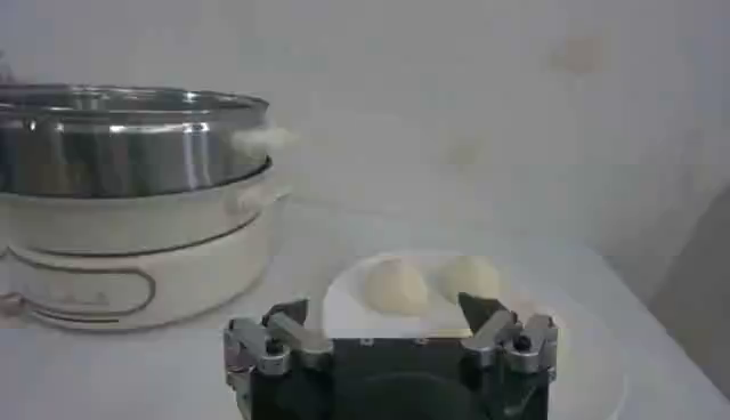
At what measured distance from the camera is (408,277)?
0.440 metres

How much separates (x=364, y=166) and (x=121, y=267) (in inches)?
18.54

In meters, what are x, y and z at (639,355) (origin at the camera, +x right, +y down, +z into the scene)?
(0.277, 0.142, 0.374)

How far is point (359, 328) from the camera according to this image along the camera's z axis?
39.1 cm

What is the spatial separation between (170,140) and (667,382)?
0.506m

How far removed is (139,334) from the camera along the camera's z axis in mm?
388

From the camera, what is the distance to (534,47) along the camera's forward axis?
605mm

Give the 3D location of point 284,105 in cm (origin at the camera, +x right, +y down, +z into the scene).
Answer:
(-16.2, -21.4, 72.5)

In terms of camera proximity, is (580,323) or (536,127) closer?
(580,323)

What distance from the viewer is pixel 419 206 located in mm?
736

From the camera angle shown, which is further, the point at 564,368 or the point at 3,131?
the point at 564,368

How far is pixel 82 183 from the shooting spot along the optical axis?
1.019ft

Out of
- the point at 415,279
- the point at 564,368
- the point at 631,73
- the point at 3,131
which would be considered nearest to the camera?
the point at 3,131

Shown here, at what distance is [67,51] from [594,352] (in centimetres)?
106.0

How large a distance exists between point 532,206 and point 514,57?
0.267m

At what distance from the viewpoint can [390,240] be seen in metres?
0.602

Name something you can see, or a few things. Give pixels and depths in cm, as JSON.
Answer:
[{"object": "steamer", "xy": [126, 143], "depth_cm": 30.9}]

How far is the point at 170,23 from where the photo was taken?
0.715 m
